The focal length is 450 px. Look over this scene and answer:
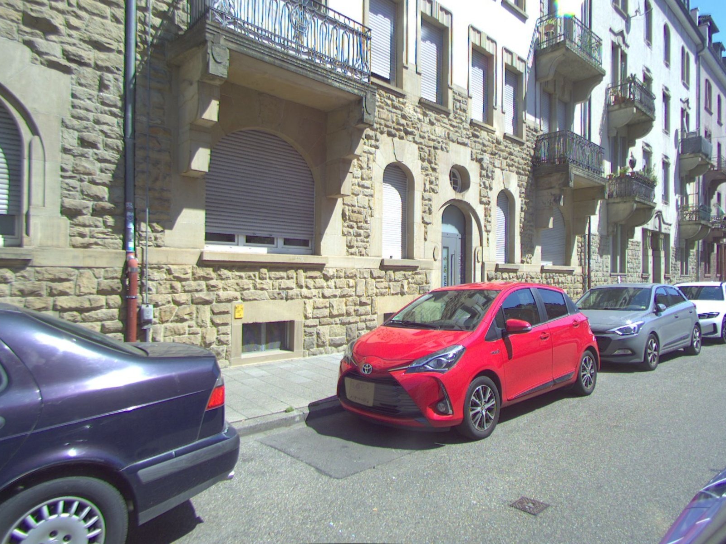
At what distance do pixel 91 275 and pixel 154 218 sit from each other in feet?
3.63

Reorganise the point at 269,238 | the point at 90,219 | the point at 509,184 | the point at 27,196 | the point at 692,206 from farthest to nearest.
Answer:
the point at 692,206 → the point at 509,184 → the point at 269,238 → the point at 90,219 → the point at 27,196

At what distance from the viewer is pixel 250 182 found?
24.7 ft

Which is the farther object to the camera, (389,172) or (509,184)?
(509,184)

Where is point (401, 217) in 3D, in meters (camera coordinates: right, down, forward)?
(0.85, -1.16, 10.01)

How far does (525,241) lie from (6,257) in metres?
12.1

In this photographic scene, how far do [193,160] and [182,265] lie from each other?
1455mm

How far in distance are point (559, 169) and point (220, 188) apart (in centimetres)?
1062

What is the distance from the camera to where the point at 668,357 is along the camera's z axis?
8799mm

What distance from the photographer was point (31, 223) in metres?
5.33

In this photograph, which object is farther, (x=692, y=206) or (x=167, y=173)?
(x=692, y=206)

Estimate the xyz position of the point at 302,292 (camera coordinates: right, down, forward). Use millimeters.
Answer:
(-1061, 344, 7890)

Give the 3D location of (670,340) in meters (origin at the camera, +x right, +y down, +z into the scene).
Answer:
(5.53, 1.18, 8.24)

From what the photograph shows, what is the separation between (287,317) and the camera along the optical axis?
303 inches

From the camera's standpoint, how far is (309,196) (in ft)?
27.3

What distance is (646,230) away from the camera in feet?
70.8

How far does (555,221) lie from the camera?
13.7 meters

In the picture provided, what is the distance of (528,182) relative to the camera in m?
13.4

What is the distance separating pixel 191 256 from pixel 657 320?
782 centimetres

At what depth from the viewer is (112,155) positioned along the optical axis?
5894 millimetres

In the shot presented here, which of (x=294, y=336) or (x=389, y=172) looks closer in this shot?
(x=294, y=336)

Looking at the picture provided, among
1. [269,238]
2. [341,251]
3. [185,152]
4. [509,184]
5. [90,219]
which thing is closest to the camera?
[90,219]

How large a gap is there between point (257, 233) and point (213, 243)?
2.79ft
